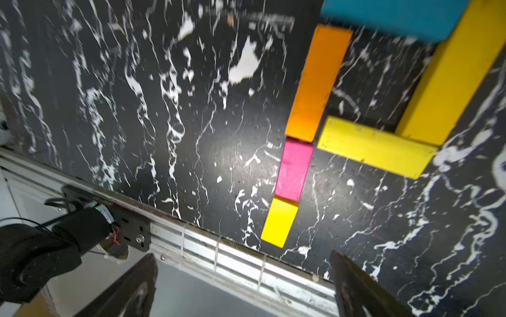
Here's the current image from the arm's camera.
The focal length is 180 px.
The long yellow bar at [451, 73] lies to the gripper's right.
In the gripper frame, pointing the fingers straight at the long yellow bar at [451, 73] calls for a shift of 15.0 cm to the right and 8.3 cm up.
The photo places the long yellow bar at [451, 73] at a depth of 13.0 cm.
